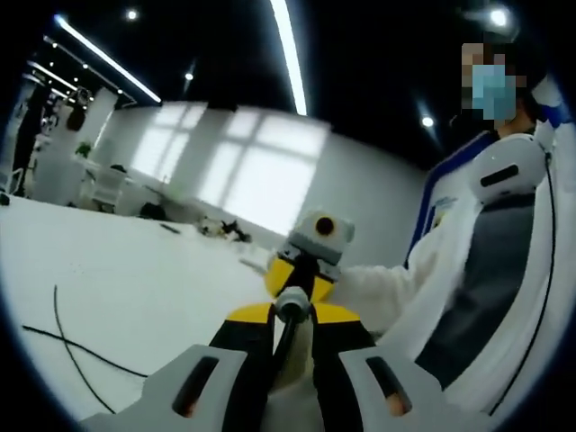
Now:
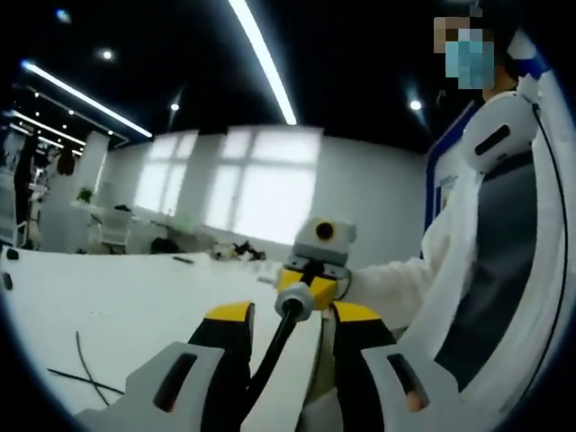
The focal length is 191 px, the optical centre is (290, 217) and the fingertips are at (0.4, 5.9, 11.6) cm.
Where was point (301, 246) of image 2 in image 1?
[298, 236]
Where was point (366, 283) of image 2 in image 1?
[351, 282]
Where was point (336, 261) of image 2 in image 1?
[329, 259]
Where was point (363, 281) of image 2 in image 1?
[348, 280]
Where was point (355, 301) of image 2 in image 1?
[336, 300]
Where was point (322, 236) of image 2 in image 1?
[322, 231]
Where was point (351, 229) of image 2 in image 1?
[350, 229]
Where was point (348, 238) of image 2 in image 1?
[346, 237]
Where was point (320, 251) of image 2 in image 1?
[317, 246]
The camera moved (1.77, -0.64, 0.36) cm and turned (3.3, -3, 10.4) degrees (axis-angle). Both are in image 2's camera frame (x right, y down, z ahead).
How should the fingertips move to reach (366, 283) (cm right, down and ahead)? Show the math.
In image 1: (351, 282)
Lens distortion: too large to triangulate
Depth ≈ 30.6 cm
Right of the camera ≈ 13.7 cm
Down from the camera ≈ 11.8 cm
From the fingertips = (right, down, depth) - fingertips = (13.7, 11.8, 30.6) - (0.4, 5.9, 11.6) = (13.3, 5.9, 19.0) cm
Between the fingers? no
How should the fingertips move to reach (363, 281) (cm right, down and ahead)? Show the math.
In image 1: (348, 280)
Lens distortion: too large to triangulate
Depth ≈ 30.5 cm
Right of the camera ≈ 12.9 cm
Down from the camera ≈ 11.3 cm
From the fingertips = (right, down, depth) - fingertips = (12.9, 11.3, 30.5) - (0.4, 5.9, 11.6) = (12.5, 5.4, 18.9) cm
Between the fingers? no
